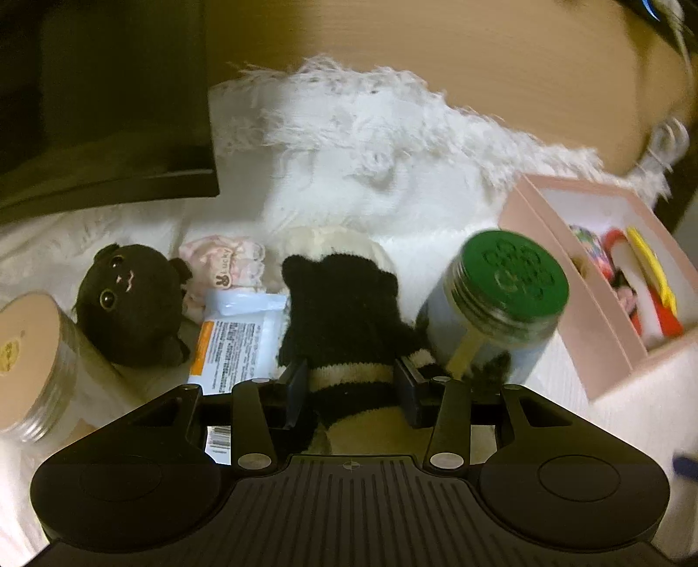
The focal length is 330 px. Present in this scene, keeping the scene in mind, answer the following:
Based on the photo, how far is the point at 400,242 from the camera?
0.28m

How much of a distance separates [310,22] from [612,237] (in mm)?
382

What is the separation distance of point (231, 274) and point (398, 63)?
0.23 meters

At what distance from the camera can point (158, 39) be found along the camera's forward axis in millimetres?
110

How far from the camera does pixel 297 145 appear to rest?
0.756ft

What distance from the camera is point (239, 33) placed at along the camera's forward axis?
0.20 metres

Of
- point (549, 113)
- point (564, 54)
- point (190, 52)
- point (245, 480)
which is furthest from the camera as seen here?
point (549, 113)

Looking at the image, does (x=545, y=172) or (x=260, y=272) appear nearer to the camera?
(x=260, y=272)

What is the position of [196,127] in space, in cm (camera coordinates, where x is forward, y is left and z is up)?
(14.9, 8.4, 9.0)

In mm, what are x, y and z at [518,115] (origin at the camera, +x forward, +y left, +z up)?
(272, -173, 182)

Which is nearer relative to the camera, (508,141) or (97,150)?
(97,150)

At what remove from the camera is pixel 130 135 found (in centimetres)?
14.5

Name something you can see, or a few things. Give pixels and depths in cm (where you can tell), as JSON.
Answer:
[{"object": "green-lidded glass jar", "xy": [502, 297]}, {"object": "black plush cat", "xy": [129, 305], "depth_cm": 13.6}, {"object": "pink baby sock", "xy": [223, 266], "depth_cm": 21.4}, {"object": "tan-lidded jar", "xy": [31, 362]}, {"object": "plastic packet", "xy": [236, 340], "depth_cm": 19.3}]

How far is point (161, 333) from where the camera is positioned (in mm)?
153

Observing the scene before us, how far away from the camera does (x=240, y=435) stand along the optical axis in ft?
0.23

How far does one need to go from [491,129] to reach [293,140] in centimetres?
17.7

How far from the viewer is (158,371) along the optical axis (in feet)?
0.58

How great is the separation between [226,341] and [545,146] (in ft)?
1.19
